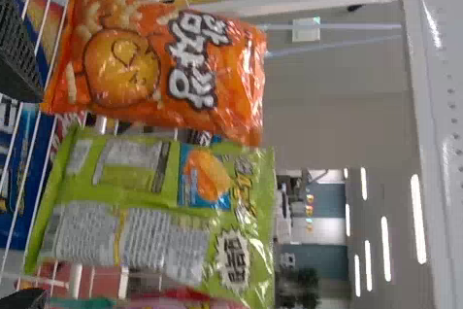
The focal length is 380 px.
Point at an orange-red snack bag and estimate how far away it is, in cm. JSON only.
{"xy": [149, 62], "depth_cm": 37.5}
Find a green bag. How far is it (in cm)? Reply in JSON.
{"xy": [182, 211], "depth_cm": 33.3}
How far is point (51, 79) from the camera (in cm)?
37.1
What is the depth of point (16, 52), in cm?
13.4
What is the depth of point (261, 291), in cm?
32.1
